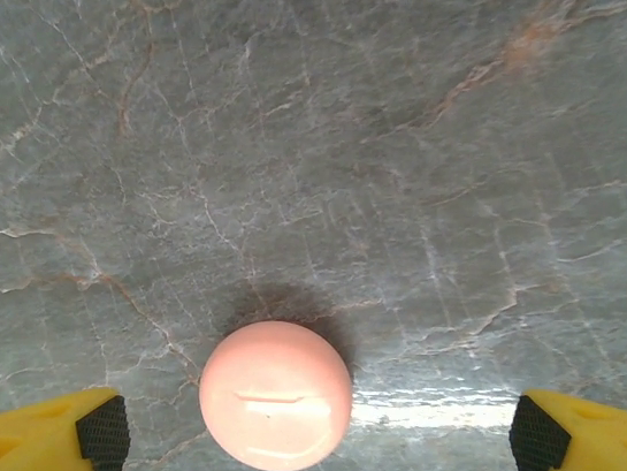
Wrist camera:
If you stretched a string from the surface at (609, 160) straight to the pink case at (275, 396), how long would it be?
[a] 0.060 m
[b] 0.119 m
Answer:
b
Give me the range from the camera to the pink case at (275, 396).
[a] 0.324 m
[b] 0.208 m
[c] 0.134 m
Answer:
c
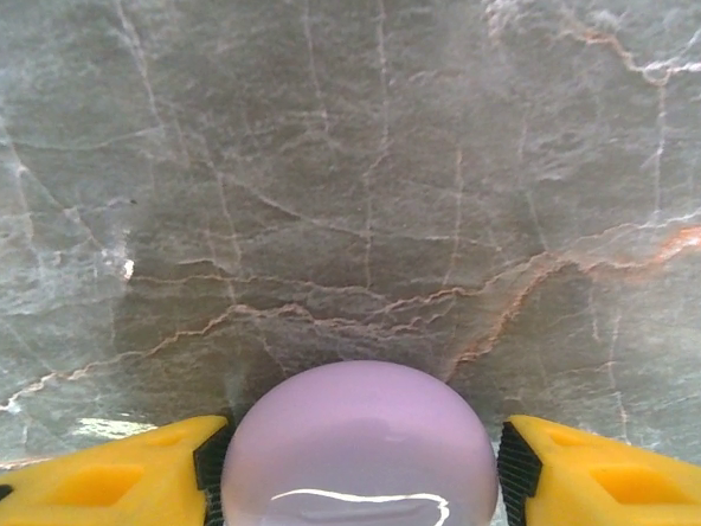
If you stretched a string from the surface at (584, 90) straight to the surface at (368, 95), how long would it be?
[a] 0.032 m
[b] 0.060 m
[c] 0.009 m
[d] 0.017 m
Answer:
a
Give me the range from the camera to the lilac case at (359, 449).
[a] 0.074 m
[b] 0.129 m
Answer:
a
